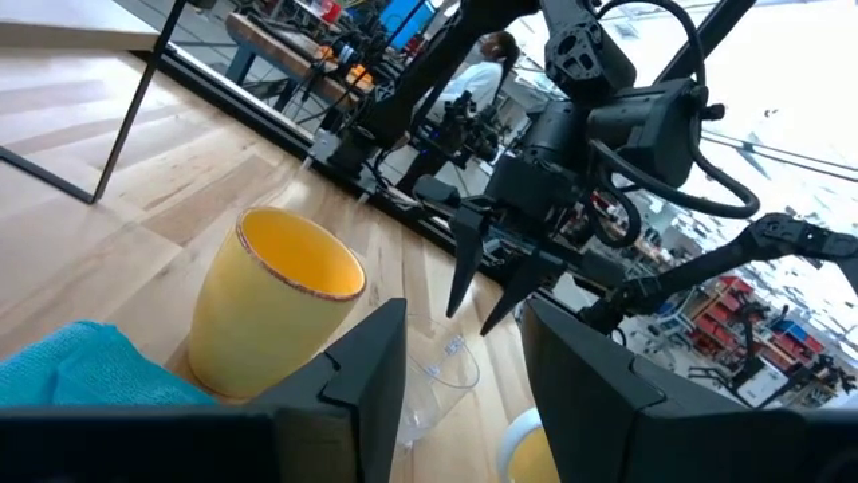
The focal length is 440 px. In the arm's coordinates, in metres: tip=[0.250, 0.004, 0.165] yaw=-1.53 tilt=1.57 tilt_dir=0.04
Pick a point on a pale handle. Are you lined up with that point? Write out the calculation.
Pale handle: at (526, 424)
Where the gripper would land, going straight down: below the image
Error right in the image ≈ 0.136 m
Error up in the image ≈ 0.140 m
Image right, in the arm's axes = (cos(yaw), sin(yaw)) = (cos(-1.53), sin(-1.53)) = (0.041, -0.999)
Image up, in the arm's axes = (-sin(yaw), cos(yaw)) = (0.999, 0.041)
Move = error right × image right + error up × image up = 0.136 × (0.041, -0.999) + 0.140 × (0.999, 0.041) = (0.145, -0.130) m
Target = tip + move = (0.250, 0.004) + (0.145, -0.130) = (0.395, -0.126) m
Length of the move = √(0.145² + (-0.130)²) = 0.195 m
Lined up (within 0.02 m)? 0.195 ≥ 0.02, so no
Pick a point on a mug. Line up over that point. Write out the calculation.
Mug: at (284, 283)
Where the gripper would land, going straight down: below the image
Error right in the image ≈ -0.048 m
Error up in the image ≈ 0.116 m
Image right, in the arm's axes = (cos(yaw), sin(yaw)) = (cos(-1.53), sin(-1.53)) = (0.041, -0.999)
Image up, in the arm's axes = (-sin(yaw), cos(yaw)) = (0.999, 0.041)
Move = error right × image right + error up × image up = -0.048 × (0.041, -0.999) + 0.116 × (0.999, 0.041) = (0.114, 0.053) m
Target = tip + move = (0.250, 0.004) + (0.114, 0.053) = (0.364, 0.057) m
Length of the move = √(0.114² + 0.053²) = 0.126 m
Lined up already (within 0.02 m)? 0.126 ≥ 0.02, so no
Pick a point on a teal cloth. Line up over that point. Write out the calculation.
Teal cloth: at (82, 368)
Where the gripper would land, going straight down: below the image
Error right in the image ≈ -0.110 m
Error up in the image ≈ 0.087 m
Image right, in the arm's axes = (cos(yaw), sin(yaw)) = (cos(-1.53), sin(-1.53)) = (0.041, -0.999)
Image up, in the arm's axes = (-sin(yaw), cos(yaw)) = (0.999, 0.041)
Move = error right × image right + error up × image up = -0.110 × (0.041, -0.999) + 0.087 × (0.999, 0.041) = (0.082, 0.113) m
Target = tip + move = (0.250, 0.004) + (0.082, 0.113) = (0.332, 0.117) m
Length of the move = √(0.082² + 0.113²) = 0.140 m
Lined up already (within 0.02 m)? 0.140 ≥ 0.02, so no
